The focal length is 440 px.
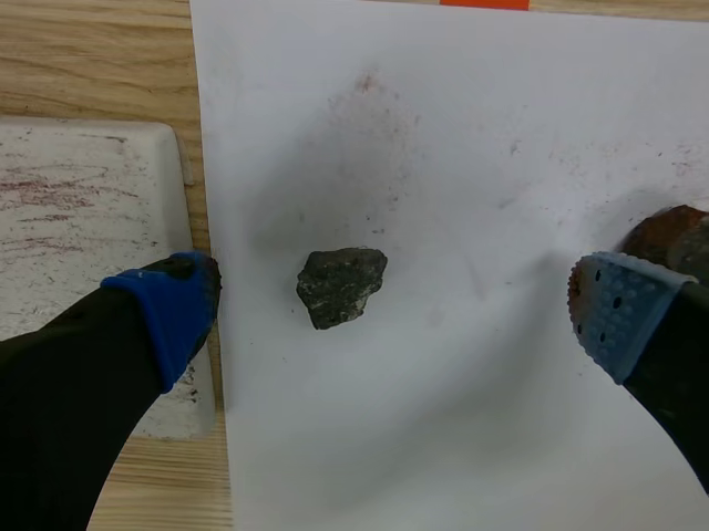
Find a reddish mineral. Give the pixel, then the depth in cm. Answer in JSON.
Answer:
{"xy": [665, 231], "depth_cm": 10.7}

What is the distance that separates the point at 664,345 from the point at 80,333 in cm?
10.2

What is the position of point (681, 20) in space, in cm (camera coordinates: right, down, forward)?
(7.1, -5.6, 9.5)

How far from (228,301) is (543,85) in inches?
4.07

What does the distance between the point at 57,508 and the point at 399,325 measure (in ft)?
0.302

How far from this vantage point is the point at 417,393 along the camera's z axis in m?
0.145

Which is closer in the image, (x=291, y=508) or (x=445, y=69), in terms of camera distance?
(x=445, y=69)

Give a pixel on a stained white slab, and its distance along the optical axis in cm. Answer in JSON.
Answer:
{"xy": [78, 254], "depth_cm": 11.4}

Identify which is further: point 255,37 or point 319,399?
point 319,399

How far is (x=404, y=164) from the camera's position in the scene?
0.368 ft

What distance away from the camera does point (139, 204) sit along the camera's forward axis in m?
0.107

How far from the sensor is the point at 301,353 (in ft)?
0.459

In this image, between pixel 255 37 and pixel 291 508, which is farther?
pixel 291 508

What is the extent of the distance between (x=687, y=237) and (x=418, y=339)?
0.074 metres

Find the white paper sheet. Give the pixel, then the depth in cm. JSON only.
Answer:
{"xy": [465, 123], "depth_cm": 10.7}

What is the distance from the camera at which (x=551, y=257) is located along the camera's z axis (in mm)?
121

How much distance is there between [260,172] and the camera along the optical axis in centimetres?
11.5

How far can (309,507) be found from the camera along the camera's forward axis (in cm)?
17.3

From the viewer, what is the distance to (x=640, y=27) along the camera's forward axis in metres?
0.096

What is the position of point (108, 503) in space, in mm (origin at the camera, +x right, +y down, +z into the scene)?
(-105, 97, 180)
